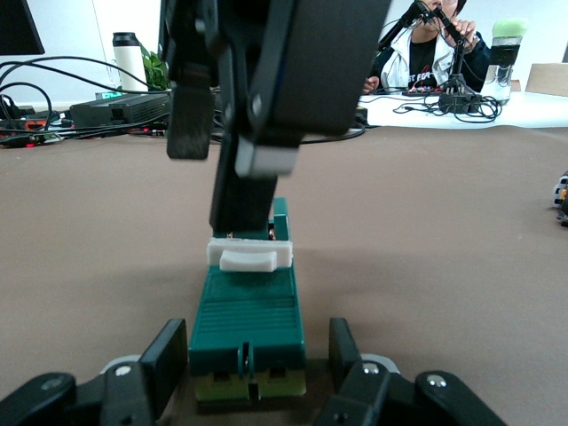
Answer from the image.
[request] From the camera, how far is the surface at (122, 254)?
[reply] 9.8 inches
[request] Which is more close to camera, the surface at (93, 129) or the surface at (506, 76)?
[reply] The surface at (93, 129)
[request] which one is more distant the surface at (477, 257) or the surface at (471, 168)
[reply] The surface at (471, 168)
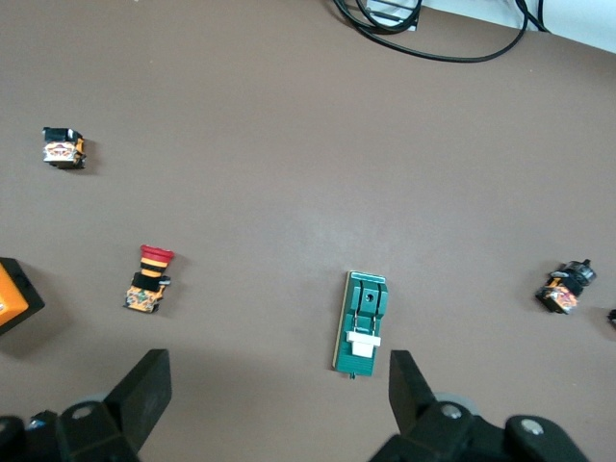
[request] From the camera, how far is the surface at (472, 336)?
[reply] 18.6 inches
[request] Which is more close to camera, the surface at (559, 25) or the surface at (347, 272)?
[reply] The surface at (347, 272)
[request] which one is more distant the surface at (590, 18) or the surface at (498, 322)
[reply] The surface at (590, 18)
